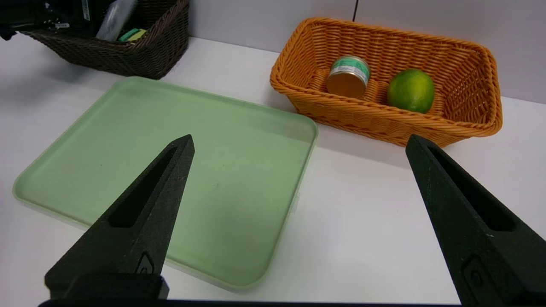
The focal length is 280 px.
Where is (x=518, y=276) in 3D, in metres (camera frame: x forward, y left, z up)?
(0.066, -0.058, -0.029)

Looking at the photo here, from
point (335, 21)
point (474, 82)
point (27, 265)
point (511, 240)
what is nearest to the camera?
point (511, 240)

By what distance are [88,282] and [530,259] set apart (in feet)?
0.35

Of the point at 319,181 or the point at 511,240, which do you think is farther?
the point at 319,181

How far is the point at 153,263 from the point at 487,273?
9.7 cm

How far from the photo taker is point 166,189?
0.10 meters

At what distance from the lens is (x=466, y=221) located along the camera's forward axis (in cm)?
8.5

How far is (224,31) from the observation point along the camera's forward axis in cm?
58.2

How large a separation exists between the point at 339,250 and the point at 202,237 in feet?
0.55

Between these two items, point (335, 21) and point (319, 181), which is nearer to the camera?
point (319, 181)

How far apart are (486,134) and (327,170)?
0.20 metres

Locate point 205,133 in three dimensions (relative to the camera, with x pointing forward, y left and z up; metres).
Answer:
(0.446, 0.111, 0.038)

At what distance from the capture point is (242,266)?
0.32 m

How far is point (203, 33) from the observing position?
601 millimetres

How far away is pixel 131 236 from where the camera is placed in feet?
0.24

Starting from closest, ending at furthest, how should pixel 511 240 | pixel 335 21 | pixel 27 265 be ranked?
pixel 511 240 → pixel 27 265 → pixel 335 21

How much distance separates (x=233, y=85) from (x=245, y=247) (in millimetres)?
310

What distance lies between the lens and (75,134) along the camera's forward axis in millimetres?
448

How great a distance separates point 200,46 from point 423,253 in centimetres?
56.1

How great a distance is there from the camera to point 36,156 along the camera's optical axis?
1.382ft

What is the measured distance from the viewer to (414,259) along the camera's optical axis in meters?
0.32

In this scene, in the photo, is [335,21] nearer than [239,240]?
No

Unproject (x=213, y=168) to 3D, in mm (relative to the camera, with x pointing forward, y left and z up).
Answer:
(404, 89, -15)
